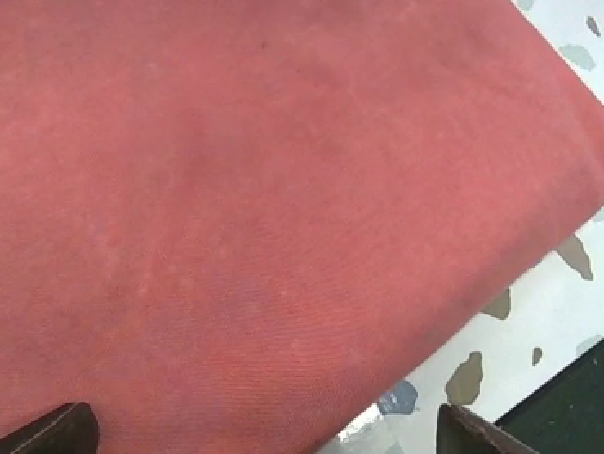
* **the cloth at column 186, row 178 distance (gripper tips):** 6.4 cm
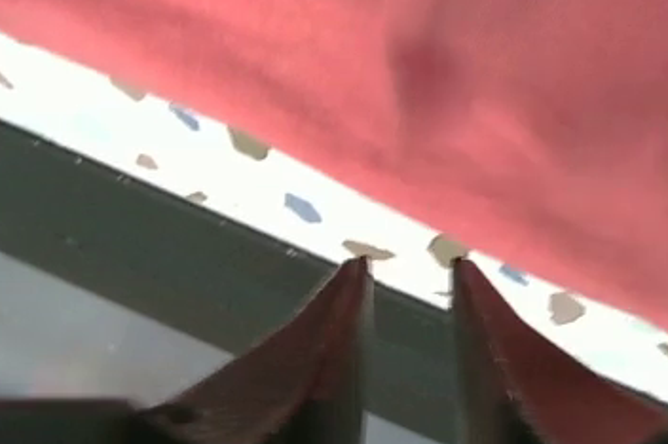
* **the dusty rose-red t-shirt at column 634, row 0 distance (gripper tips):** 6.9 cm
